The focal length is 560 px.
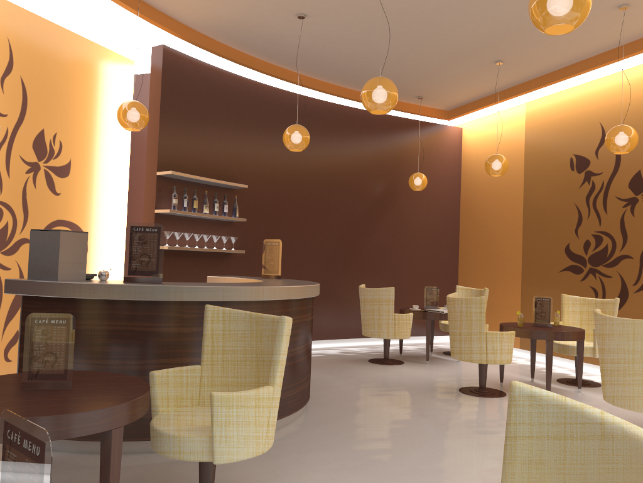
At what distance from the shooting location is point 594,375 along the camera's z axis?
7.06 metres

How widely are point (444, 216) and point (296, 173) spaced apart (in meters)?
2.99

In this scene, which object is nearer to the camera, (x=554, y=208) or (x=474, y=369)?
(x=474, y=369)

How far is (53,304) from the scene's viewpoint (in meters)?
3.62

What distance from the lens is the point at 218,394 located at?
8.29 feet

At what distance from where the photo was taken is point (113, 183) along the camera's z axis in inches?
273

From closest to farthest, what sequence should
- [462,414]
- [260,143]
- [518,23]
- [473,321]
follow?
1. [462,414]
2. [473,321]
3. [518,23]
4. [260,143]

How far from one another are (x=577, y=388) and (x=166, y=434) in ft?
16.8

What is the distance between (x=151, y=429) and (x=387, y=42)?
5520 mm

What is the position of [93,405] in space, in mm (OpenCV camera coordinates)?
(-917, 657, 2238)

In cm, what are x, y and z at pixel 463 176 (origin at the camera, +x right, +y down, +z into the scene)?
(252, -115, 988)

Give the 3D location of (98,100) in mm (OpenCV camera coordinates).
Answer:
(-2678, -1688, 6700)

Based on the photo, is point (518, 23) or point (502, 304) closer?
point (518, 23)

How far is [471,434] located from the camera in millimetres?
4320

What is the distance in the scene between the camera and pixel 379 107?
435 cm

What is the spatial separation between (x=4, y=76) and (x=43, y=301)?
10.3ft

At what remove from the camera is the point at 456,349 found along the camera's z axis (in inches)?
225

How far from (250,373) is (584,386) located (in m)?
4.70

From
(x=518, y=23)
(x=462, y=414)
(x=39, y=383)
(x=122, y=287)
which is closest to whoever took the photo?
(x=39, y=383)

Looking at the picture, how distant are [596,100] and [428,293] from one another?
3418mm

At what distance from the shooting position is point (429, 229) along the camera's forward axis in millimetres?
9639

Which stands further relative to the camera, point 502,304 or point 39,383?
point 502,304

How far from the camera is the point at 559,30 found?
2.91 metres
